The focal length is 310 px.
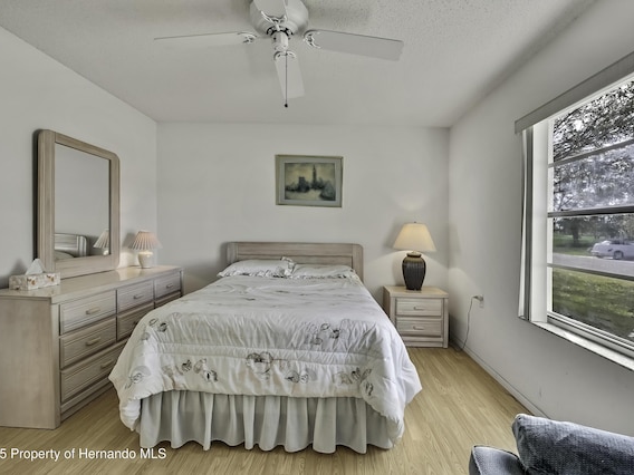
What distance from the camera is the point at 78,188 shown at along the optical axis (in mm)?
2717

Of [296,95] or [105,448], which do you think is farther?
[296,95]

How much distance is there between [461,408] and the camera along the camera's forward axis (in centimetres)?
218

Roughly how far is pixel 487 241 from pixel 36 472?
11.2 ft

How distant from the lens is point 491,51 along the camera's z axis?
217 centimetres

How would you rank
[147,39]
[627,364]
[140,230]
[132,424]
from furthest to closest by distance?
[140,230]
[147,39]
[132,424]
[627,364]

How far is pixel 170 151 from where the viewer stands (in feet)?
12.7

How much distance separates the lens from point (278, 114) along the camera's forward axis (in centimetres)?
347

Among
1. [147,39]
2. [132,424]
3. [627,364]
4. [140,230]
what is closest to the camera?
[627,364]

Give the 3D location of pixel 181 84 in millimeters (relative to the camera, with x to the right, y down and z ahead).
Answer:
(-1200, -1361, 2812)

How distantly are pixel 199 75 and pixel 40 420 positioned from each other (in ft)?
8.73

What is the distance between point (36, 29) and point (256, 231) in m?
2.42

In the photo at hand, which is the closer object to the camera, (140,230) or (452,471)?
(452,471)

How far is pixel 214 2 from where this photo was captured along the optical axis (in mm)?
1788

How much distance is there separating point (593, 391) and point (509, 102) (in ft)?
6.82

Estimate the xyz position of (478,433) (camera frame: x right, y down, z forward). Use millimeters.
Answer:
(990, 1202, 1905)

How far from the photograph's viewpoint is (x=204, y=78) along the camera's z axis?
2686mm

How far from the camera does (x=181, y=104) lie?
326 centimetres

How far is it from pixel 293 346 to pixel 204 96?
254cm

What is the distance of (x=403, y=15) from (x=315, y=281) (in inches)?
84.6

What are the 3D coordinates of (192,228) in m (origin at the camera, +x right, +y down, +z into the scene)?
(-1.52, -0.12, 3.87)

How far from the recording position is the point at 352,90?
285 cm

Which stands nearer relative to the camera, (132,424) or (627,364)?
(627,364)
